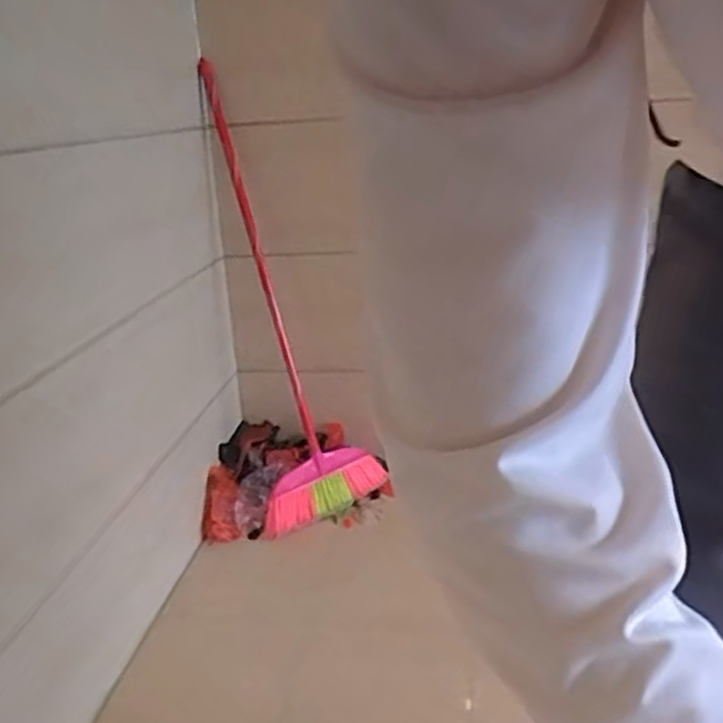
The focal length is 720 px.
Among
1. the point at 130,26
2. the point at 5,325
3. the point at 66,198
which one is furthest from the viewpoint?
the point at 130,26

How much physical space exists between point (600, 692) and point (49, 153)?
1.01m

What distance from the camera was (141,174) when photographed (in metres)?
1.26

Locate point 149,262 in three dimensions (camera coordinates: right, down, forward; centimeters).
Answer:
(-38.9, -18.2, 131.5)

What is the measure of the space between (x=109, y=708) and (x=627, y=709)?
1.04 m

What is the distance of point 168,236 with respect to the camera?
4.449 ft

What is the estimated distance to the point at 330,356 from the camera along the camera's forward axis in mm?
1620

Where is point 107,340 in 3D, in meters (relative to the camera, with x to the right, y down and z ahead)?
(-0.414, -0.035, 1.167)

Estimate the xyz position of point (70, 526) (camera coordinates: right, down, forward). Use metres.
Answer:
(-0.420, 0.239, 1.034)

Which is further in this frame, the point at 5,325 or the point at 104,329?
the point at 104,329

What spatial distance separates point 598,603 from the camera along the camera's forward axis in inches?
10.30

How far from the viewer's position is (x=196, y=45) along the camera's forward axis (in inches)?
53.79

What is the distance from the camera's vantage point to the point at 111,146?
116.3 cm

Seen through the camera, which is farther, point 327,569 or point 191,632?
point 327,569

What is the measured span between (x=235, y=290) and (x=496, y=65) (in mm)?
1405

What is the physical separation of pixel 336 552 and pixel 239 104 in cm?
91.7

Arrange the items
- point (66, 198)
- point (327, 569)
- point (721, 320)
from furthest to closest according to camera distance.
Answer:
point (327, 569)
point (66, 198)
point (721, 320)

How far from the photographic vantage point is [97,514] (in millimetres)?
1109

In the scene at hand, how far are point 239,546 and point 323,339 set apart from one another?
18.98 inches

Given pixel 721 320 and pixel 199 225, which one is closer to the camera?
pixel 721 320

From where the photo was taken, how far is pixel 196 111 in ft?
4.56

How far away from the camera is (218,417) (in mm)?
1545

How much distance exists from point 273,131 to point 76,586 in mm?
965
